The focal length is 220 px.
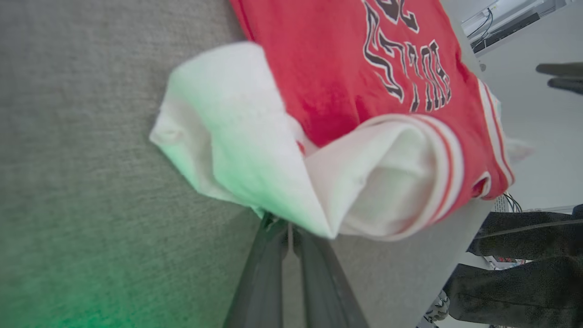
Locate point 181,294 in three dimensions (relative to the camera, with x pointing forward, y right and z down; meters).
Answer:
(0.078, -0.038, 0.048)

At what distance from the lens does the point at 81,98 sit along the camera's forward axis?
69 millimetres

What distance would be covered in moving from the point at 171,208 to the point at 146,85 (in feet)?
0.15

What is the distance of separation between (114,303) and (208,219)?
0.04m

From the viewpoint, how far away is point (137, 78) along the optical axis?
0.08 meters

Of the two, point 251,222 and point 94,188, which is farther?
point 251,222

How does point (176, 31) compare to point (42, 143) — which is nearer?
point (42, 143)

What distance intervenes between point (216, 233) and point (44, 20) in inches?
3.62

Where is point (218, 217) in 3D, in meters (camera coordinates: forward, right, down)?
(0.086, -0.028, 0.022)

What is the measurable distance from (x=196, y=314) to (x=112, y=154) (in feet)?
0.21

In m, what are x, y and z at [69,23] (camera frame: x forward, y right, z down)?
(0.071, -0.074, -0.045)

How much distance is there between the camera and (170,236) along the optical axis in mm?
77

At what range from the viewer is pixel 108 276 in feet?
0.22

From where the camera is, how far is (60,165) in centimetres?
6.5

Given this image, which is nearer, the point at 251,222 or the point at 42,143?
the point at 42,143

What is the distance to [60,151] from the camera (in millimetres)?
65

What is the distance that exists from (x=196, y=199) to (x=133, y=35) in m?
0.06

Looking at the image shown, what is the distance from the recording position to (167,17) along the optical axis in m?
0.09

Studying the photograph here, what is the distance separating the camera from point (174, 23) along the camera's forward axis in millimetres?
87

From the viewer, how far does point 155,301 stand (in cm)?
7.3
